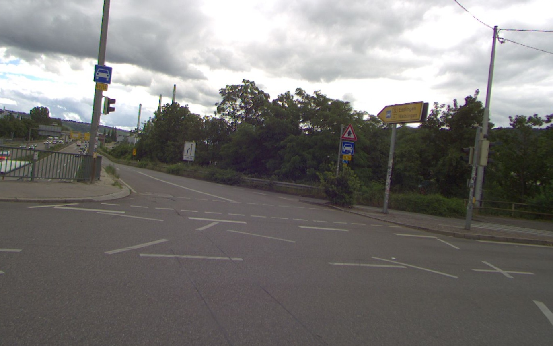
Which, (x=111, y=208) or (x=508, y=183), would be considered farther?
(x=508, y=183)

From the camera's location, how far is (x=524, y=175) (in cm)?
3180

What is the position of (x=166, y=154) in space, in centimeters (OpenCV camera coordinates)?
(-1917, -313, 6777)

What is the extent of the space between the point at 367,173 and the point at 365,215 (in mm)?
12554

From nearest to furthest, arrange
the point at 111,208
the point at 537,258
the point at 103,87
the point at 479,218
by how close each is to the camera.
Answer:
the point at 111,208 → the point at 537,258 → the point at 103,87 → the point at 479,218

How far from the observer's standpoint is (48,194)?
32.9 ft

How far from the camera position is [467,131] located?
1080 inches

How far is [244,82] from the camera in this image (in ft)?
159

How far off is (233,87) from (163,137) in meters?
25.9

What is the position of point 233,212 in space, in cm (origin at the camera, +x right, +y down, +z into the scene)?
(-132, 113, 1191)

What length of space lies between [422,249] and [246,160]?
32.4 metres

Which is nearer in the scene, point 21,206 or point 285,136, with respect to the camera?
point 21,206

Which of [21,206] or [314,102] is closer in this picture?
[21,206]

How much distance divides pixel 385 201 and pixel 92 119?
17.6 meters

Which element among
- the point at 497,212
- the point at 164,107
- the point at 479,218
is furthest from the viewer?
the point at 164,107

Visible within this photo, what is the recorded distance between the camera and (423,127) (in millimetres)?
29566

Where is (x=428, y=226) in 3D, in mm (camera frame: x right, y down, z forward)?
(5183, 1734, 14126)

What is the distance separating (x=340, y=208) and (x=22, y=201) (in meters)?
12.5

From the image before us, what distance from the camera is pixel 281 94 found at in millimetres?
50166

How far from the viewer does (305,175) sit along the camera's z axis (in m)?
31.0

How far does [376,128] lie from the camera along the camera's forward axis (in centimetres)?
3482

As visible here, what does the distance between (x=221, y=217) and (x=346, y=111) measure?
20.8m

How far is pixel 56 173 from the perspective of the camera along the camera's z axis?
41.7 feet
